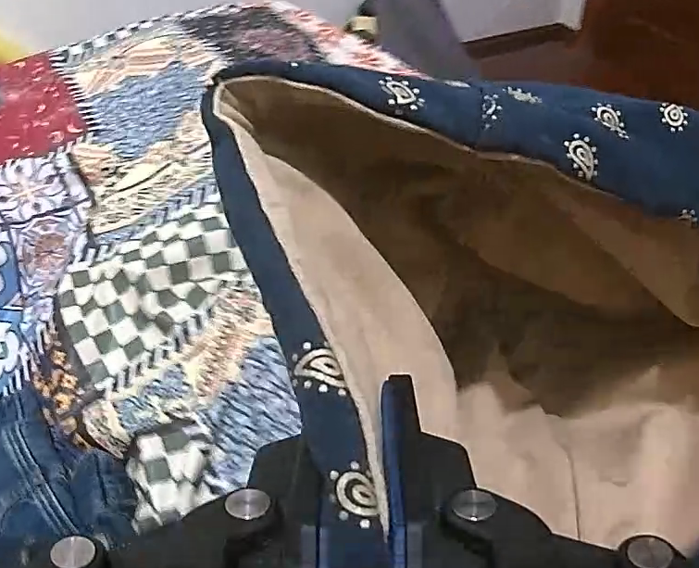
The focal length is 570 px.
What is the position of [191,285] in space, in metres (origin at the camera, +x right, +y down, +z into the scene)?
(-0.098, 0.002, 0.343)

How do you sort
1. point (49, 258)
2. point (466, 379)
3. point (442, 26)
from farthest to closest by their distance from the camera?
point (442, 26), point (49, 258), point (466, 379)

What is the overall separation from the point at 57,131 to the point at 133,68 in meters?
0.107

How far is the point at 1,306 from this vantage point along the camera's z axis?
36.3cm

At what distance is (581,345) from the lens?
0.169 m

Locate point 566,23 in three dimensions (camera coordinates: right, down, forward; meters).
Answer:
(0.857, -1.020, 1.961)

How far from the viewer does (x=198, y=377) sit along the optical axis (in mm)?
296

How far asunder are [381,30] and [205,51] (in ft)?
3.172

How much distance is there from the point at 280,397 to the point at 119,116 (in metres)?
0.326

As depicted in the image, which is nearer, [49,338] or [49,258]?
[49,338]

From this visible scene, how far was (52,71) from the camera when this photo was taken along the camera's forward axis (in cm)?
50.0

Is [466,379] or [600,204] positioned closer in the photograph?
[600,204]

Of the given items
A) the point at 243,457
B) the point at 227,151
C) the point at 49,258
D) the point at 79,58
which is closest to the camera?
the point at 227,151

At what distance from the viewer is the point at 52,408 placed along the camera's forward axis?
0.324 meters

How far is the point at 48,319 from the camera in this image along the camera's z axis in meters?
0.342

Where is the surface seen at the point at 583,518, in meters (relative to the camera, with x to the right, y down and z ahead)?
(0.067, 0.069, 0.145)

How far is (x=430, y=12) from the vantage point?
1340 millimetres

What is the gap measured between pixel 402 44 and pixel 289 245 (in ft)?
4.473

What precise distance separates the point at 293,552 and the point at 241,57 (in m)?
0.494

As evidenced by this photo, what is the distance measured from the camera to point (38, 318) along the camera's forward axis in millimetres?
352

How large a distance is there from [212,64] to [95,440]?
1.110ft

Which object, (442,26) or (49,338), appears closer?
(49,338)

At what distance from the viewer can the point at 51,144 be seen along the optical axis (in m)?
0.439
